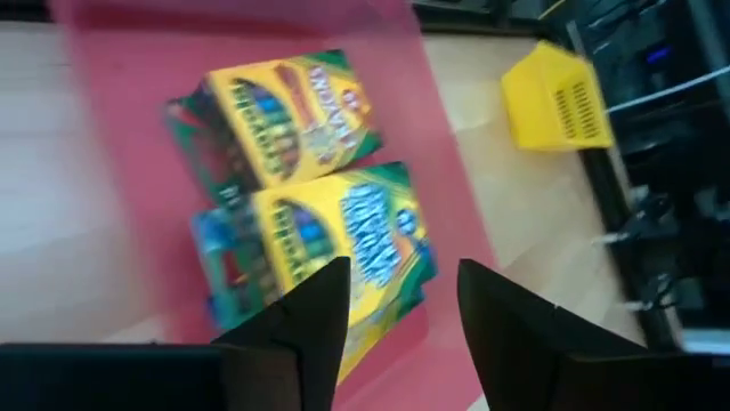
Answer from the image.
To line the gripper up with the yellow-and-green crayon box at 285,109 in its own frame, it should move 2.2 inches to the left and 1.5 inches up.
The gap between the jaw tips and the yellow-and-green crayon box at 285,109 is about 5.3 inches.
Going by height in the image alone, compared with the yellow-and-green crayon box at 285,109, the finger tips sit lower.
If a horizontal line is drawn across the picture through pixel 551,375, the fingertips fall above it.
